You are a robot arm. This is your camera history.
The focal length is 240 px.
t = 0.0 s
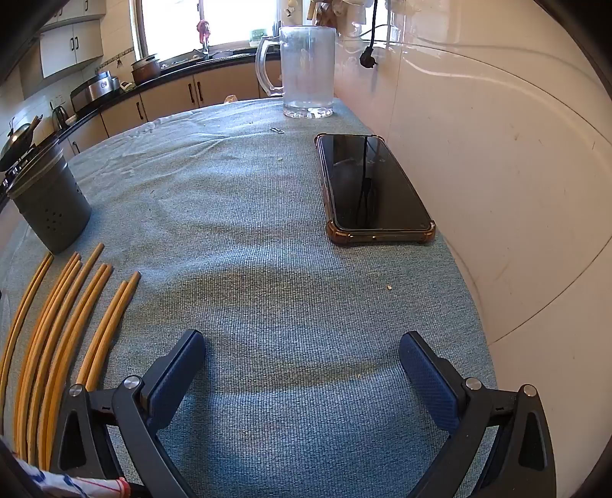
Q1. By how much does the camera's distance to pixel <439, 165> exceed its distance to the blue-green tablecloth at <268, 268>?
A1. ~0.151 meters

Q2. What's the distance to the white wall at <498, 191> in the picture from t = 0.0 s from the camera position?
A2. ~0.185 meters

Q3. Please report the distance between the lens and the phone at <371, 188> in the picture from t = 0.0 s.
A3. ~0.173 meters

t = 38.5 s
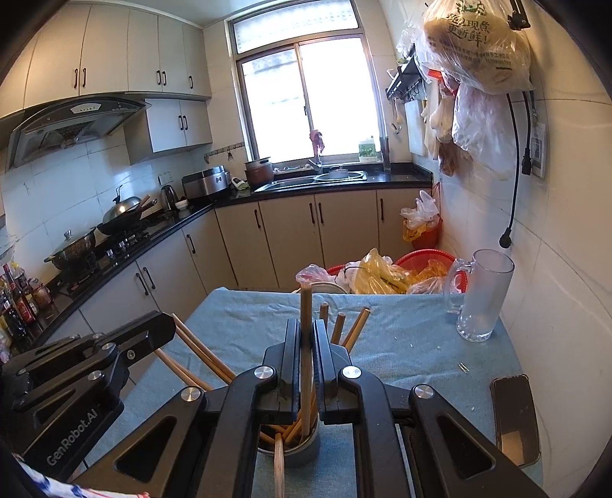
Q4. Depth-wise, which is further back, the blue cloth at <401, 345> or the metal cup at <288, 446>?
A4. the blue cloth

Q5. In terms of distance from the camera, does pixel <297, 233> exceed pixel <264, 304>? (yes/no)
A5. yes

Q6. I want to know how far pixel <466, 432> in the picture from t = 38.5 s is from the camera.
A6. ~0.042 meters

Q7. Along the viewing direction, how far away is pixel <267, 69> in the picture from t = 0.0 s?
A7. ~0.937 meters

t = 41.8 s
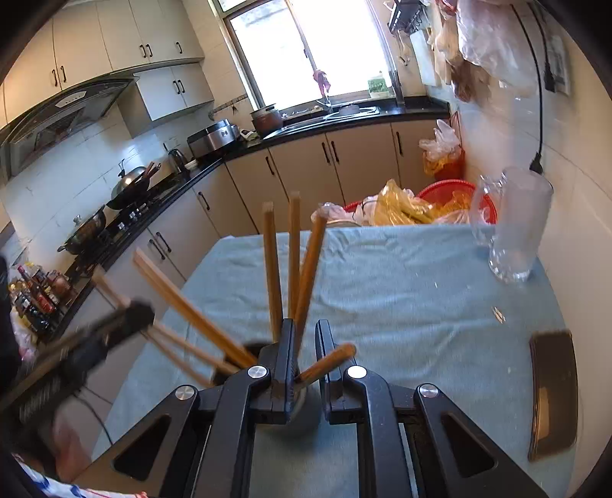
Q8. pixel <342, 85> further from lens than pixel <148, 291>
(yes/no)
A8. yes

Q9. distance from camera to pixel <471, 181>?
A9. ~0.792 meters

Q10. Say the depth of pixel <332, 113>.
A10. ~1.367 meters

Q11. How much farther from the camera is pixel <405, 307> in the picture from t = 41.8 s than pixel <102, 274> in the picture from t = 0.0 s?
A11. 0.156 meters

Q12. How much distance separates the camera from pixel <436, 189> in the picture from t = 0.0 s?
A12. ~0.308 meters

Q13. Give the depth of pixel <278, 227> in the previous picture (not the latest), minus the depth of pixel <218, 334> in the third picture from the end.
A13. 1.397 meters

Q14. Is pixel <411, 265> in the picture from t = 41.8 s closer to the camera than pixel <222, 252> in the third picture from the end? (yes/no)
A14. no

